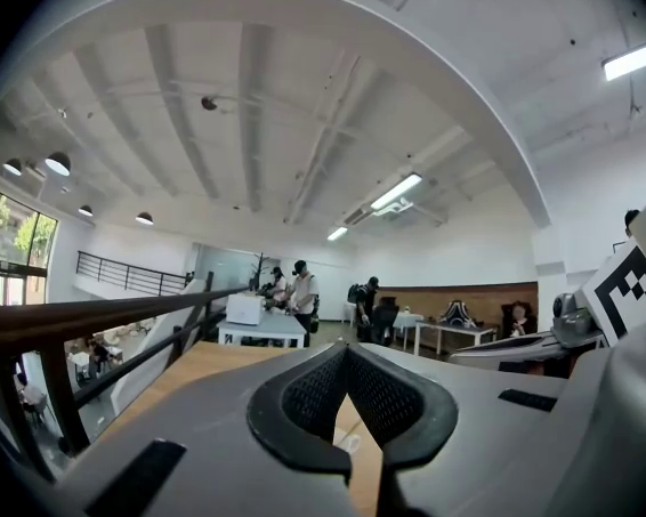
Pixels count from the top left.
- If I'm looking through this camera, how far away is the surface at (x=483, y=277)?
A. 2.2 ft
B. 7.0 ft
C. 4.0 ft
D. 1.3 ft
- B. 7.0 ft
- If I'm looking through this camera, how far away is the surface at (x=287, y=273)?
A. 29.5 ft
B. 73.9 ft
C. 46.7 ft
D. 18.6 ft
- D. 18.6 ft
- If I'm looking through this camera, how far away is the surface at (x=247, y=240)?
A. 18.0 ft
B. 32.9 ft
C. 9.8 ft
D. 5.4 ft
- A. 18.0 ft
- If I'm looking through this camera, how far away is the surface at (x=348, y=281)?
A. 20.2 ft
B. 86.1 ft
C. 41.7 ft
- A. 20.2 ft
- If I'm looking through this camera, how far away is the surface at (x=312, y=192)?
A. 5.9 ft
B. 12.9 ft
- B. 12.9 ft
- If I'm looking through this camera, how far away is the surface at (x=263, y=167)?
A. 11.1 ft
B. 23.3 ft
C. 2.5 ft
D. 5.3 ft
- A. 11.1 ft
